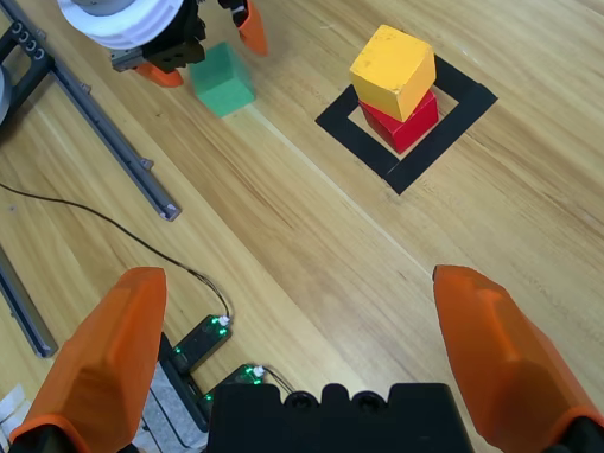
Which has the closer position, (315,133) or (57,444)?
(57,444)

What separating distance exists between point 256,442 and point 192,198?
14.87 inches

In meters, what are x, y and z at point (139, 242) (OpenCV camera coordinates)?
(-0.156, 0.015, 0.440)

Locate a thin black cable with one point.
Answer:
(83,206)

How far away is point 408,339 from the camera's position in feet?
1.118

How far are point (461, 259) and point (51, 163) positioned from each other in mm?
435

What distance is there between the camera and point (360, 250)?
0.369 meters

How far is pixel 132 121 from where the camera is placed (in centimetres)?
47.9

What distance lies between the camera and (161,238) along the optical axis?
43.3 cm

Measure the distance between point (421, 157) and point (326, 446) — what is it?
32.4cm

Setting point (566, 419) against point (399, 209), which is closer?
point (566, 419)

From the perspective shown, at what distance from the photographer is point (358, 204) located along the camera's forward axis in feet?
1.242

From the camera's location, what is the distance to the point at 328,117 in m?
0.406

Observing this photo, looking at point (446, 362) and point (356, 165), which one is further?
point (356, 165)

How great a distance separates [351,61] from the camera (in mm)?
412

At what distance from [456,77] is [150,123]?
0.953 feet

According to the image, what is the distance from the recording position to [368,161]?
0.385 m

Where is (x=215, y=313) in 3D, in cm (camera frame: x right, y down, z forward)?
(-7.5, 7.6, 39.7)
